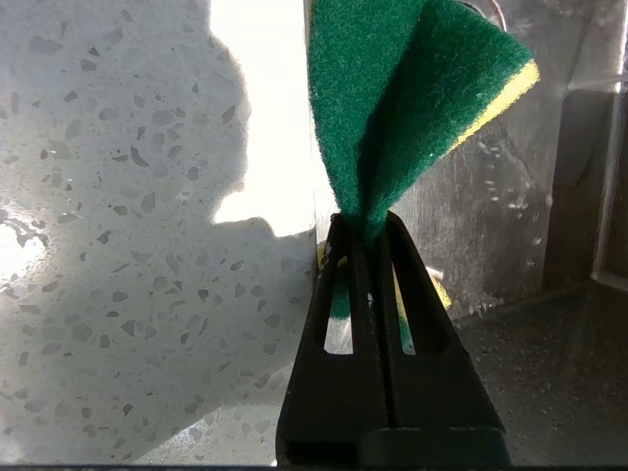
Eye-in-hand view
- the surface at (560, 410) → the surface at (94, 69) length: 0.363 m
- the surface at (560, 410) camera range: 0.311 m
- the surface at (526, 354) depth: 0.371 m
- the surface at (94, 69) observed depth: 0.078 m
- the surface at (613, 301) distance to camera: 0.439 m
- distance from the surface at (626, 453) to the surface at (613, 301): 0.213 m
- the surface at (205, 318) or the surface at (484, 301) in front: the surface at (205, 318)
